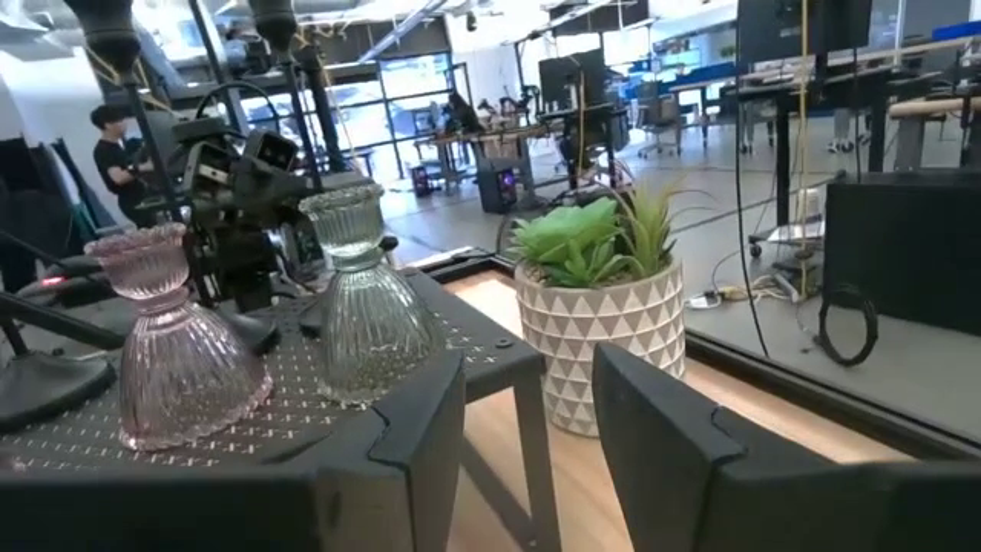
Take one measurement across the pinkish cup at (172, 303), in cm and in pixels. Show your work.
Physical size ≈ 9.6 cm
Endpoints: (156, 227), (202, 437)
Size in pixels = √((202 − 156)² + (437 − 227)²) = 215 px
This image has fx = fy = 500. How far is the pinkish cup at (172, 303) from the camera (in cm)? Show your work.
Depth = focal length × physical size ÷ size in pixels = 500 × 9.6 ÷ 215 = 22.3 cm
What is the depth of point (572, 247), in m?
0.371
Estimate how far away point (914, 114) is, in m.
2.173
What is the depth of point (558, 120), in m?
4.844
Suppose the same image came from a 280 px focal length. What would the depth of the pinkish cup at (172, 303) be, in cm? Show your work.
Depth = focal length × physical size ÷ size in pixels = 280 × 9.6 ÷ 215 = 12.5 cm
